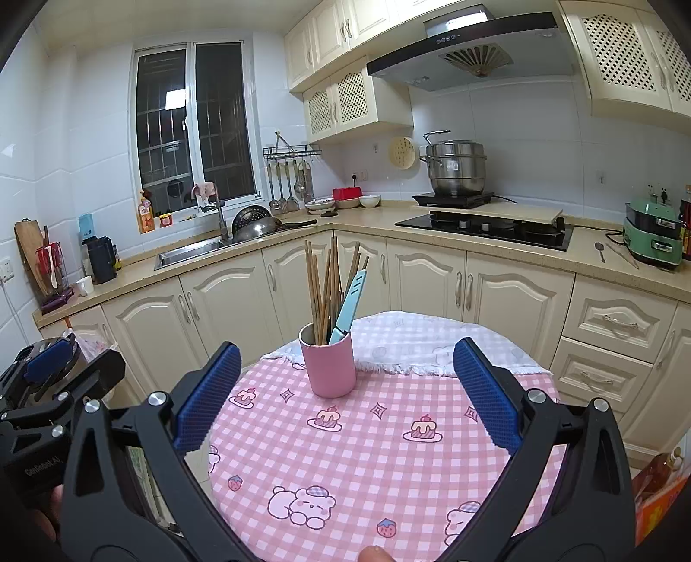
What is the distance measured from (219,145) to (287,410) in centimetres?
180.4

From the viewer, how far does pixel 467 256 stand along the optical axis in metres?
0.89

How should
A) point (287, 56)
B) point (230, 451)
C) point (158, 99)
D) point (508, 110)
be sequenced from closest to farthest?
point (230, 451)
point (508, 110)
point (158, 99)
point (287, 56)

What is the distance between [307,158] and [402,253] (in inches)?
48.25

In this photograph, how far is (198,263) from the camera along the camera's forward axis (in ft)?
3.53

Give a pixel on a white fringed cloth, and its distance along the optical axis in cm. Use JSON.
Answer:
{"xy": [427, 346], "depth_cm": 50.0}

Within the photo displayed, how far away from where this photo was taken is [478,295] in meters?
0.89

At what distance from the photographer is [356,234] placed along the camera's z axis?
136.2cm

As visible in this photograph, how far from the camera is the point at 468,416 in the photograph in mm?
320

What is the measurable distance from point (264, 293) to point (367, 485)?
1171mm

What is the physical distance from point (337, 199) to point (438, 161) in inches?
40.30

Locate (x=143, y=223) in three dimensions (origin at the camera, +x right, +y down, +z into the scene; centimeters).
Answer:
(-129.2, -27.1, 130.2)

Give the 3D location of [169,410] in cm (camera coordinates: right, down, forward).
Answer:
(-5.7, 4.6, 6.2)

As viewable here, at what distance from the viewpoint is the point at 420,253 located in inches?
41.88

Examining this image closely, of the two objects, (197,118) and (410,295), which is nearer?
(410,295)

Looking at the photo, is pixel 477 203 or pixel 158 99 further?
pixel 158 99

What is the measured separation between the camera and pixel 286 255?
136.1 cm

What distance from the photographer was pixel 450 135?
4.348ft
